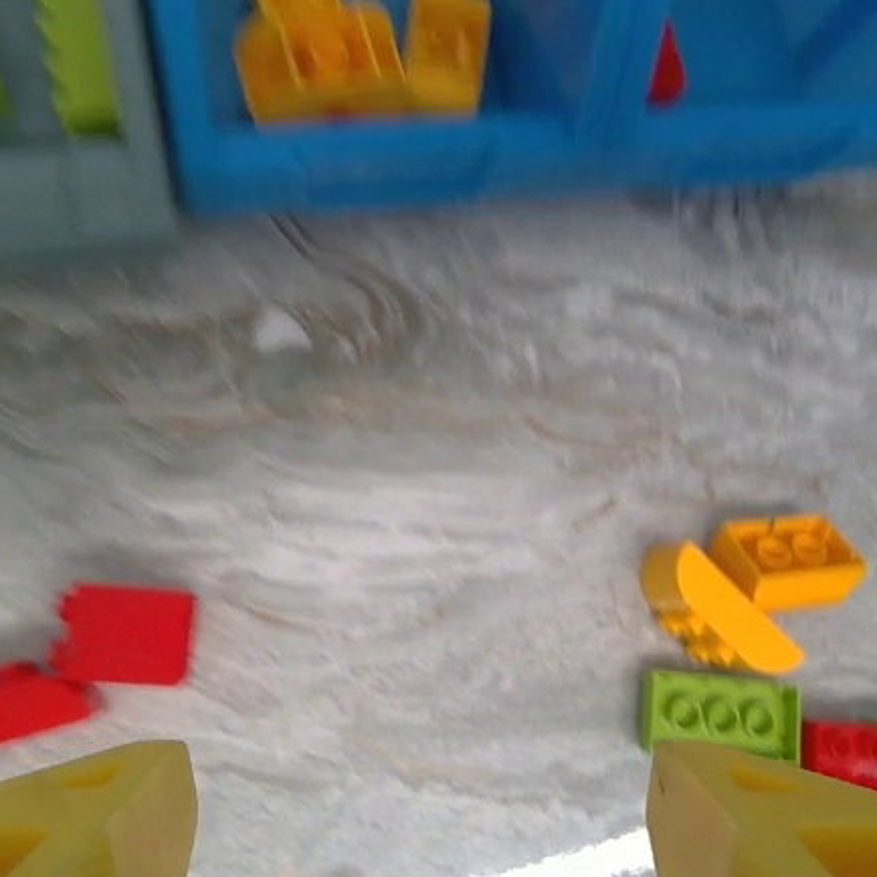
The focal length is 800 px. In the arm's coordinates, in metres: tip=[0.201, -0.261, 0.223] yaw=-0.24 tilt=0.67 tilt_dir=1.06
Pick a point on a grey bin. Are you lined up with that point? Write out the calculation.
Grey bin: pixel (29, 192)
Where the gripper would land if it went straight down: (305, 689)
Error right in the picture: about -0.095 m
Error up in the picture: about 0.157 m
Picture right, in the arm's axes = (cos(yaw), sin(yaw)) = (cos(-0.24), sin(-0.24)) = (0.971, -0.238)
Picture up, in the arm's axes = (-sin(yaw), cos(yaw)) = (0.238, 0.971)
Move = error right * picture right + error up * picture up = -0.095 * (0.971, -0.238) + 0.157 * (0.238, 0.971) = (-0.055, 0.175) m
New position = tip + move = (0.201, -0.261) + (-0.055, 0.175) = (0.146, -0.086) m
Length of the move = sqrt((-0.055)^2 + 0.175^2) = 0.183 m
Lined up (within 0.02 m)? 0.183 >= 0.02, so no
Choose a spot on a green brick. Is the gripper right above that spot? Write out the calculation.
Green brick: pixel (738, 712)
Where the gripper would land if it went straight down: (305, 689)
Error right in the picture: about 0.171 m
Error up in the picture: about -0.011 m
Picture right, in the arm's axes = (cos(yaw), sin(yaw)) = (cos(-0.24), sin(-0.24)) = (0.971, -0.238)
Picture up, in the arm's axes = (-sin(yaw), cos(yaw)) = (0.238, 0.971)
Move = error right * picture right + error up * picture up = 0.171 * (0.971, -0.238) + (-0.011) * (0.238, 0.971) = (0.163, -0.051) m
New position = tip + move = (0.201, -0.261) + (0.163, -0.051) = (0.364, -0.312) m
Length of the move = sqrt(0.163^2 + (-0.051)^2) = 0.171 m
Lined up (within 0.02 m)? 0.171 >= 0.02, so no
